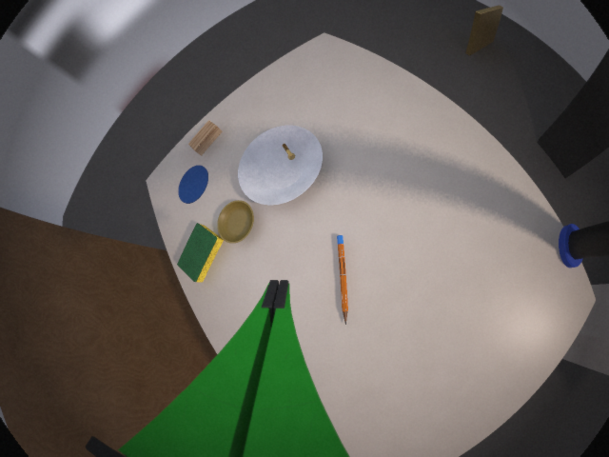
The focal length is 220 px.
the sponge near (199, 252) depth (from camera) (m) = 0.410
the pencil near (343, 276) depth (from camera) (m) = 0.345
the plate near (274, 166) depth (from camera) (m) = 0.430
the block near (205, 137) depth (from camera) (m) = 0.479
